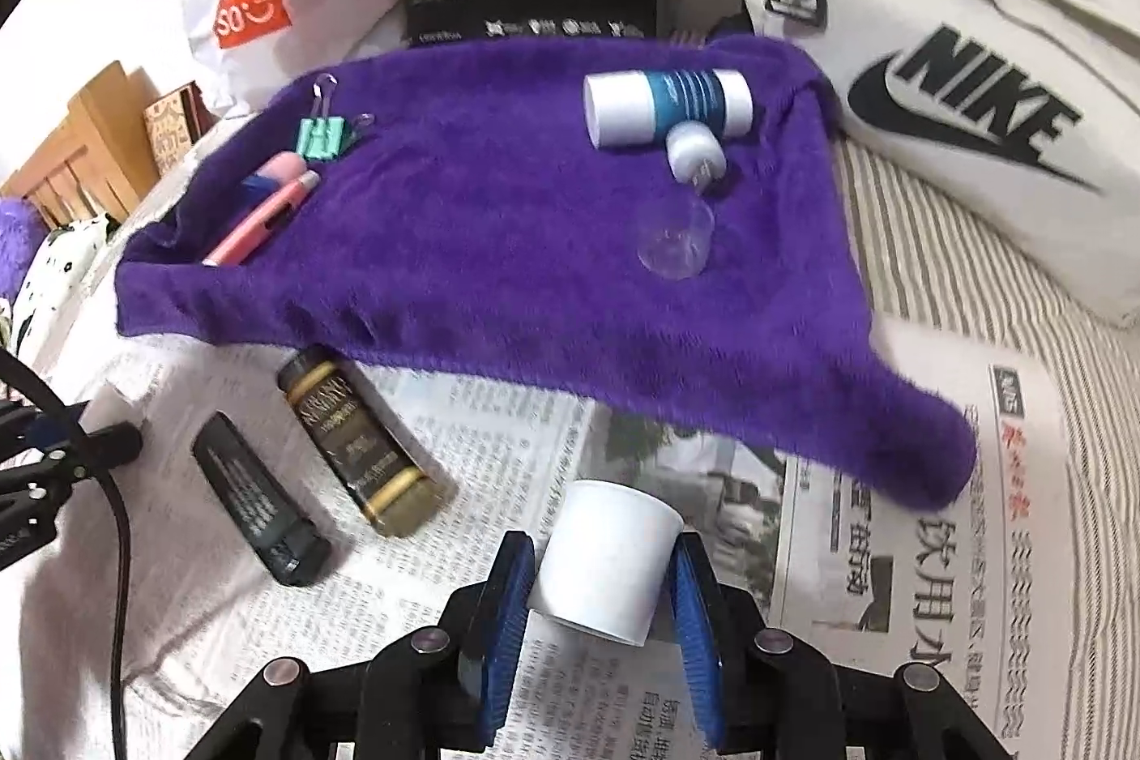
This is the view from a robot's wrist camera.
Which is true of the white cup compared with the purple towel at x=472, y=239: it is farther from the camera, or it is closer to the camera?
closer
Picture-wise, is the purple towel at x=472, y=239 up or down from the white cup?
up
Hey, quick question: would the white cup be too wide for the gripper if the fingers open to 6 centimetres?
No.
